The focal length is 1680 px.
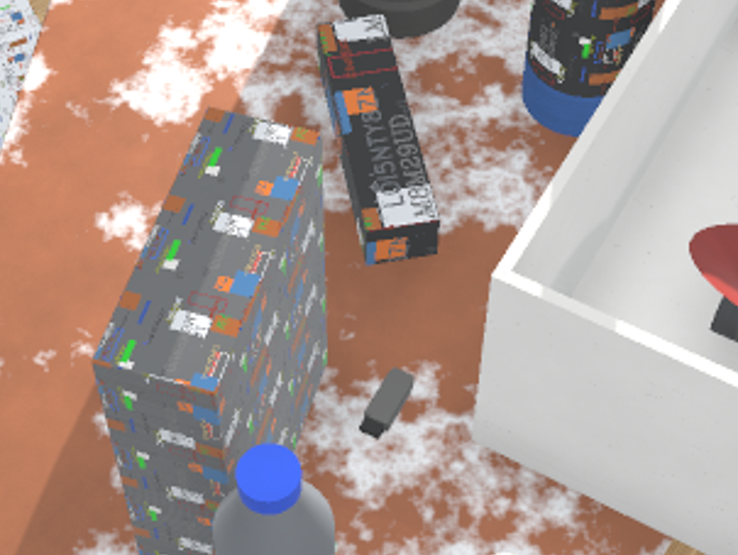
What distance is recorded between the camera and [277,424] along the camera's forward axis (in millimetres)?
910

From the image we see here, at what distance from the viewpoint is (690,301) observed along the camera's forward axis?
104.0cm

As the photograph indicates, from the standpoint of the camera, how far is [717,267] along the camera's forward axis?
956 millimetres

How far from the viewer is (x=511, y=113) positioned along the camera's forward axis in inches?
44.46

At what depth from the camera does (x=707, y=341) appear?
102.4 cm

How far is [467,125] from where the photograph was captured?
1.12 metres
